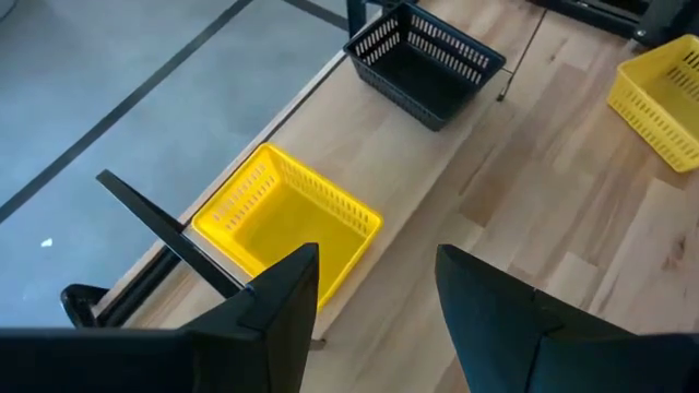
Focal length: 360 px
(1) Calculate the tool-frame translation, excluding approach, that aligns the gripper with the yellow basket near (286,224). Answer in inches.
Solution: left: 3.3 in, down: 4.1 in
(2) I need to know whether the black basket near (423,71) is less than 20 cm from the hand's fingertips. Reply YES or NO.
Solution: NO
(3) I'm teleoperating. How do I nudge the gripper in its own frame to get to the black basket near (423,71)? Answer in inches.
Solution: right: 3.3 in, up: 2.2 in, forward: 16.0 in
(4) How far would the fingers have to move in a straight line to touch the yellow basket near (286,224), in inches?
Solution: 11.5 in
